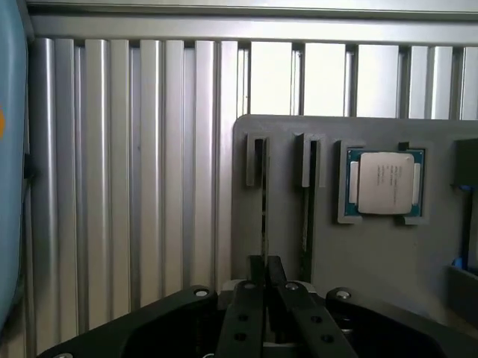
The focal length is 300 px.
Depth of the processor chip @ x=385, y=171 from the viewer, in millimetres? approx. 199 millimetres
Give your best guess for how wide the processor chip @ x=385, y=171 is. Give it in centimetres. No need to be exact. approx. 4 centimetres
